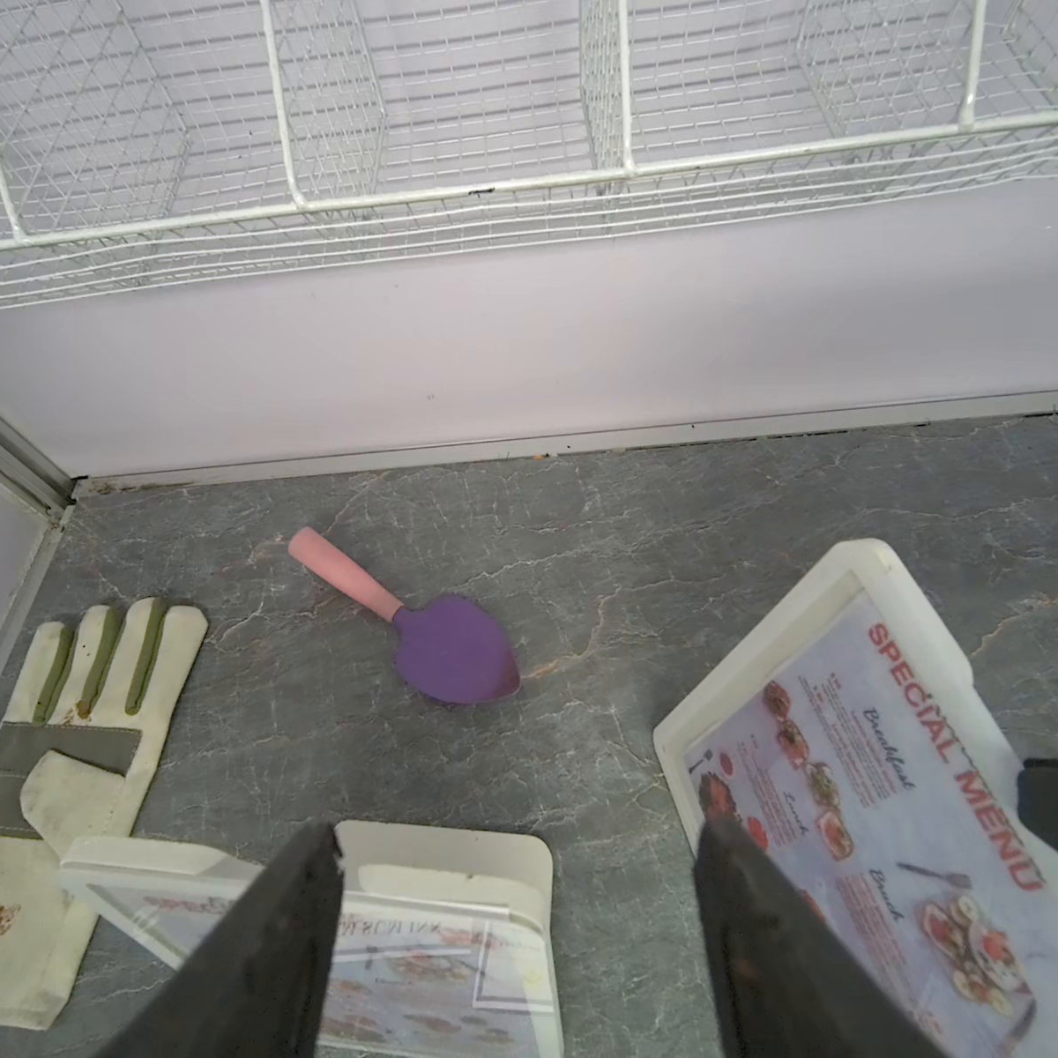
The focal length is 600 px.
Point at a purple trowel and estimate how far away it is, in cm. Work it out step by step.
Position in the image: (458, 666)
Edges: (290, 542), (513, 691)
Span in the image = sqrt((513 - 290)**2 + (691 - 542)**2) = 268 px
Real span ~ 20.7 cm
Distance = focal length * real span / span in the image = 600 * 20.7 / 268 = 46.3 cm
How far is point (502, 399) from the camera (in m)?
0.532
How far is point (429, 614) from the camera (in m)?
0.459
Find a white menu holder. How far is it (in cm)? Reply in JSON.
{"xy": [440, 986], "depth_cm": 21.8}
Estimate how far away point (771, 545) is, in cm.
46.4
